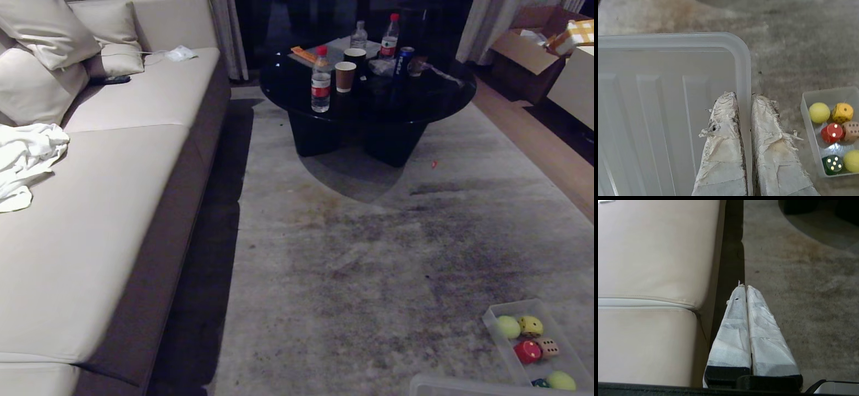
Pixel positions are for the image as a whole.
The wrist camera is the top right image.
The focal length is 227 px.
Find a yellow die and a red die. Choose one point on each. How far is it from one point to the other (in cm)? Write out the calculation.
Yellow die: at (842, 113), depth ≈ 70.5 cm
Red die: at (831, 133), depth ≈ 68.1 cm
Offset in the image plane ≈ 7.6 cm
Depth offset = 70.5 - 68.1 = 2.4 cm
Total distance = sqrt(offset in the image plane^2 + depth offset^2) = sqrt(7.6^2 + 2.4^2) = 8.0 cm
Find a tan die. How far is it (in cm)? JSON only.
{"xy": [852, 131], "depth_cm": 68.0}
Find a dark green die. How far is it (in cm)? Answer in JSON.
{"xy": [832, 164], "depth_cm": 64.2}
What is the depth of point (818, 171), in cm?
67.5
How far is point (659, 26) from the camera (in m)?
1.006
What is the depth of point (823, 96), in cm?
72.3
